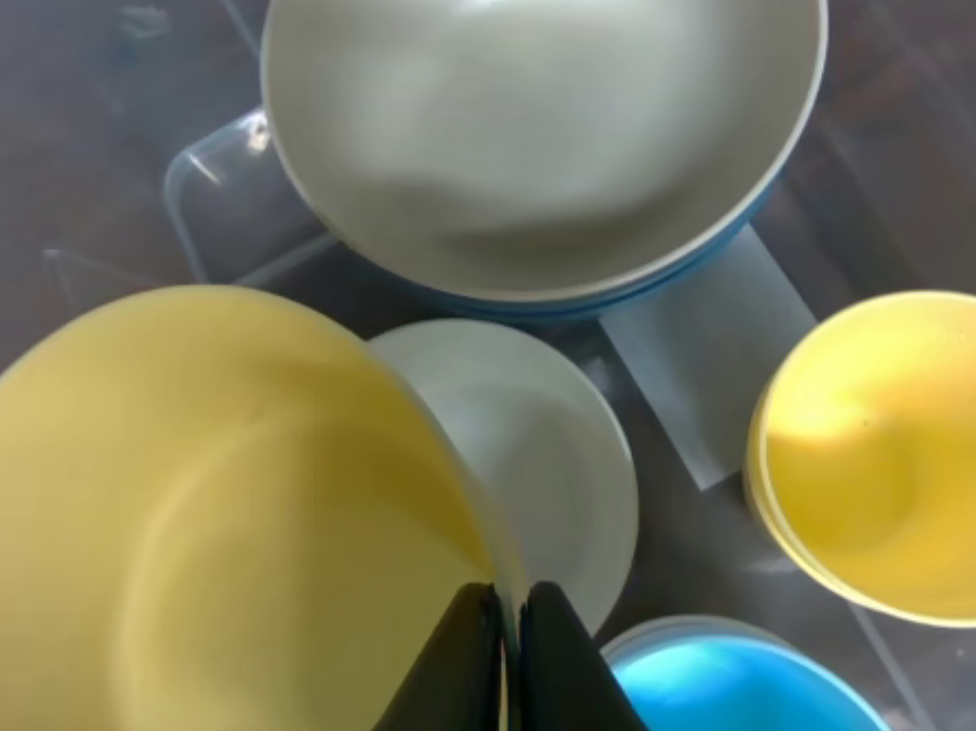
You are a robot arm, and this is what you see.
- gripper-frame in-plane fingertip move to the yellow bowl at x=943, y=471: right: 0.137 m / down: 0.052 m
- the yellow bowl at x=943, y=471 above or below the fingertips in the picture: above
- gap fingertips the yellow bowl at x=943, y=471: 0.183 m
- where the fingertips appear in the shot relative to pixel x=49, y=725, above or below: above
